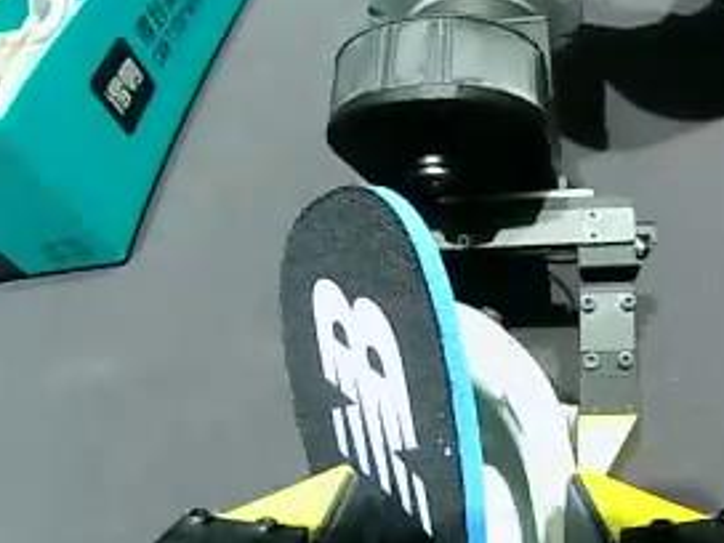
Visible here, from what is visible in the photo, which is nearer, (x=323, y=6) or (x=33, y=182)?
(x=33, y=182)

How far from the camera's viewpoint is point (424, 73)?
5.52 inches

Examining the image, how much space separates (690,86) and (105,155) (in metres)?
0.390

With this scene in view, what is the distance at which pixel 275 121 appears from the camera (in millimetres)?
399

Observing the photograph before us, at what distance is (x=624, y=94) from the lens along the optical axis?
30.8cm

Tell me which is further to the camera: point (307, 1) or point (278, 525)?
point (307, 1)

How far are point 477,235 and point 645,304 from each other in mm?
105

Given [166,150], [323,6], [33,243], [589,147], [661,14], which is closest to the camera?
[589,147]

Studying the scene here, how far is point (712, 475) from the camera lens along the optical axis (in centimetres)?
18.9

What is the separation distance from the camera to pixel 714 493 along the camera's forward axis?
185mm

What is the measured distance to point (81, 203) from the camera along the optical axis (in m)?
0.338

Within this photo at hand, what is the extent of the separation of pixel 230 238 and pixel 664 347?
258 millimetres

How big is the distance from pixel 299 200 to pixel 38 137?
176 millimetres

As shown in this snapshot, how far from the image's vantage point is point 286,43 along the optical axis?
454 mm

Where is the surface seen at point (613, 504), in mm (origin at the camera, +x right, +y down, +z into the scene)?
(46, 45, 92)

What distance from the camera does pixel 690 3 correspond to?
0.336m

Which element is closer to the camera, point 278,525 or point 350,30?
point 278,525

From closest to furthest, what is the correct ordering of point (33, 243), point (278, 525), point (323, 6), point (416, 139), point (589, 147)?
point (278, 525)
point (416, 139)
point (589, 147)
point (33, 243)
point (323, 6)

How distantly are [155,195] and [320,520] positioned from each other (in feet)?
1.173

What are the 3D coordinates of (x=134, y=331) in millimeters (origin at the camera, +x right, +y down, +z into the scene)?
(-148, 37, 342)

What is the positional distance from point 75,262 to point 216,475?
209 millimetres

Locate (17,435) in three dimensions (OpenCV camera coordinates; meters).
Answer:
(-0.255, 0.113, 0.339)

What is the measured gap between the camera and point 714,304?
0.739ft
